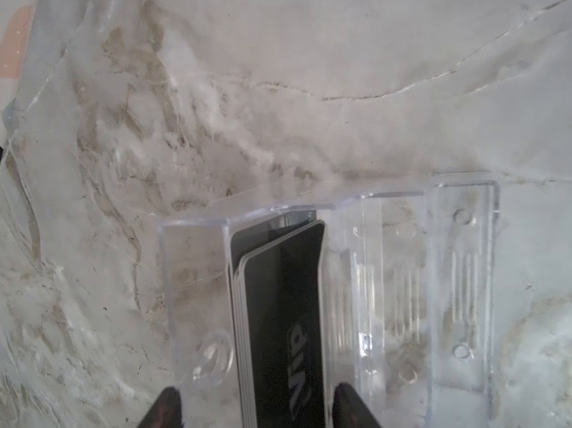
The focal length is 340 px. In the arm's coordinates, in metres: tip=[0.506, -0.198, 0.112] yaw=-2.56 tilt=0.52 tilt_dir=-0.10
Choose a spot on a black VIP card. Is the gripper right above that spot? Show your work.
Black VIP card: at (277, 384)
Spot straight below the gripper: (256, 403)
Gap right in the image: about 0.004 m
Gap up in the image: about 0.003 m
Image right, in the arm's axes = (cos(yaw), sin(yaw)) = (cos(-2.56), sin(-2.56)) = (-0.836, -0.549)
Image up, in the arm's axes = (-sin(yaw), cos(yaw)) = (0.549, -0.836)
Move = gap right * image right + gap up * image up = 0.004 * (-0.836, -0.549) + 0.003 * (0.549, -0.836) = (-0.002, -0.005) m
New position = tip + move = (0.506, -0.198) + (-0.002, -0.005) = (0.504, -0.203) m
Length of the move = sqrt((-0.002)^2 + (-0.005)^2) = 0.005 m
Lined up (within 0.02 m)? 0.005 < 0.02, so yes
